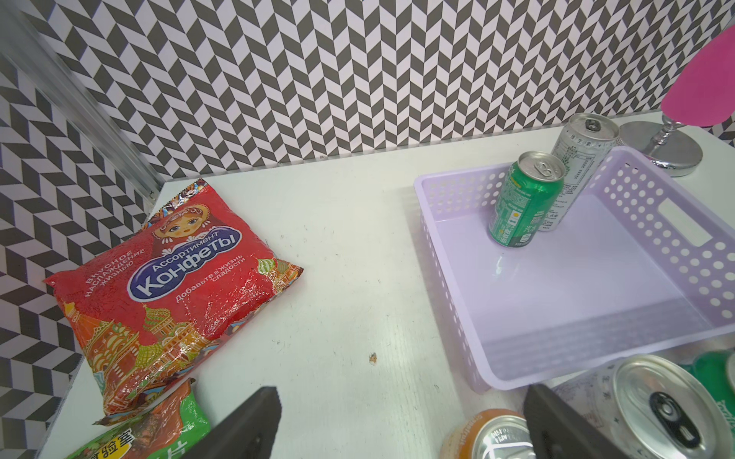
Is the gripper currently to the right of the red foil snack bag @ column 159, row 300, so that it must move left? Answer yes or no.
yes

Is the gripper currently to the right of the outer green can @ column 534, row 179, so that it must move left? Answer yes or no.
no

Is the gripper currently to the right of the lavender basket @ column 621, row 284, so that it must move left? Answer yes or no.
no

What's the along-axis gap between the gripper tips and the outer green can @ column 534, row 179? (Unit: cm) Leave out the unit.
23.5

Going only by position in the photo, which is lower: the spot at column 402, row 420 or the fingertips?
the spot at column 402, row 420

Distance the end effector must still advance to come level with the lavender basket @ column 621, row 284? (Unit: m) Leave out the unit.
0.226

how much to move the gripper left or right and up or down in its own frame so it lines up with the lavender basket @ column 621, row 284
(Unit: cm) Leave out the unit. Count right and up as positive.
31.0, -11.0

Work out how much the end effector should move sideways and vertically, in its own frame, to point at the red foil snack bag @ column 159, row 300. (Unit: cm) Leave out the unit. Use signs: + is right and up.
-27.1, -10.0

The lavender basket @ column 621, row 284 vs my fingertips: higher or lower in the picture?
higher

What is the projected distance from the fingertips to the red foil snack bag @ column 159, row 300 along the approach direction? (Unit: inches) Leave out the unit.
7.1

